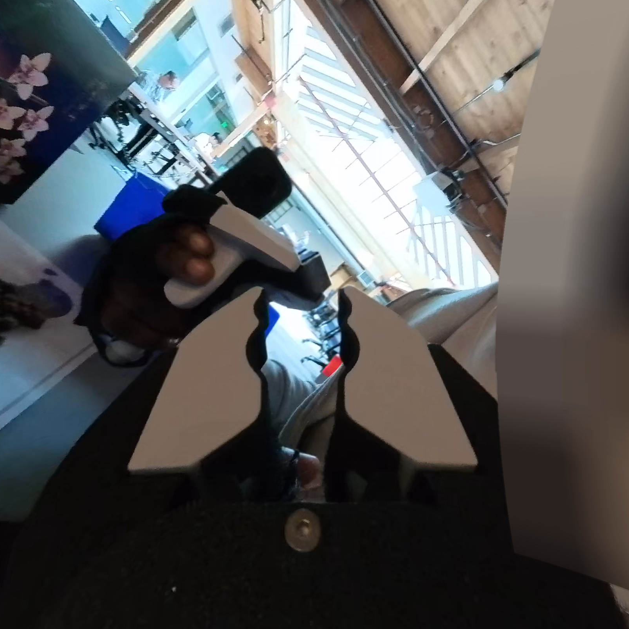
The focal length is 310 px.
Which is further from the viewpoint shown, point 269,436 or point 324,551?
point 269,436

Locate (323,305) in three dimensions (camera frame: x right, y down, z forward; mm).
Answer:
(129, -131, 4650)

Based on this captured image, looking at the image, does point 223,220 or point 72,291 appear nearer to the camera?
point 223,220

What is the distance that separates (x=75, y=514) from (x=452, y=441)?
0.07 metres

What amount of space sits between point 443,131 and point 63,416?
4.90m

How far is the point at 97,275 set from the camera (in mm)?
184

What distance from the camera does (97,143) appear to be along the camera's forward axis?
3202 mm

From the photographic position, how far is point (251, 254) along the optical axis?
14.8 cm

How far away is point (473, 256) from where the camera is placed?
5.03 meters

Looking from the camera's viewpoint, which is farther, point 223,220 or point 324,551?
point 223,220

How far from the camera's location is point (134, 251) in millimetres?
166

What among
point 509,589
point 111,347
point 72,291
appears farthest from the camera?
point 72,291

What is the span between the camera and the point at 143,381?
0.266 ft

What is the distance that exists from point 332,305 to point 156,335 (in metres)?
4.46

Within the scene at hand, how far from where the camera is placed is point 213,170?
435.7 cm

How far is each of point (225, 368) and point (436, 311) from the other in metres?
0.28

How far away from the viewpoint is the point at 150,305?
18.0 cm

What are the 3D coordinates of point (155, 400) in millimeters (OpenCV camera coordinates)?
(-39, 21, 76)

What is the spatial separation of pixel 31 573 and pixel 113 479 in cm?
1.6

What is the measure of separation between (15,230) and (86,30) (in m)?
0.19

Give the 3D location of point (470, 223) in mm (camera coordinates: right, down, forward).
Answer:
(2009, -1177, 4115)

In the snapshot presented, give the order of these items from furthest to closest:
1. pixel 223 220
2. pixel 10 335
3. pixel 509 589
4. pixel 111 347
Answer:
pixel 10 335 > pixel 111 347 > pixel 223 220 > pixel 509 589

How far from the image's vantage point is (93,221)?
17.82 inches
